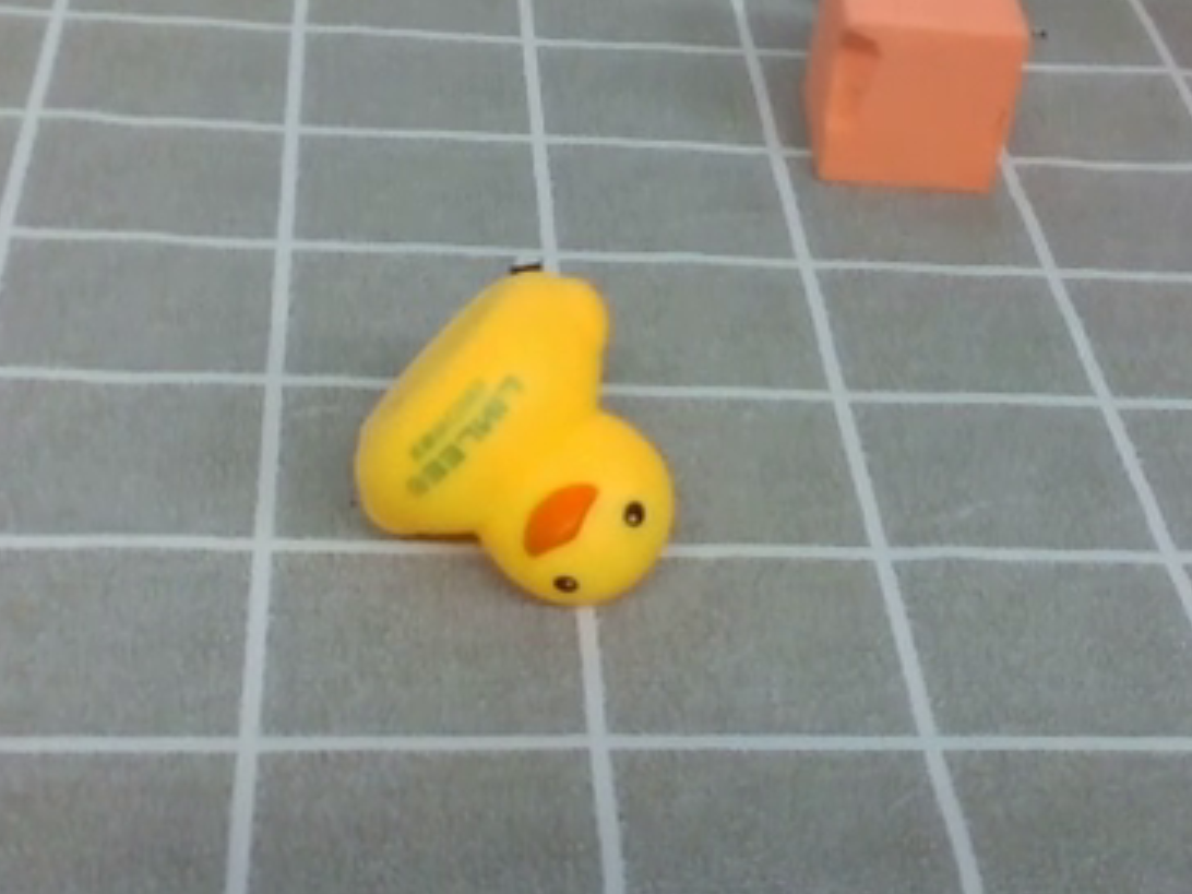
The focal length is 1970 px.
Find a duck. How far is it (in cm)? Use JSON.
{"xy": [496, 450], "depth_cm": 29.2}
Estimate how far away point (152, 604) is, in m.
0.299
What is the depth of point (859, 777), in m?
0.289
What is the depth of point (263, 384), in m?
0.342
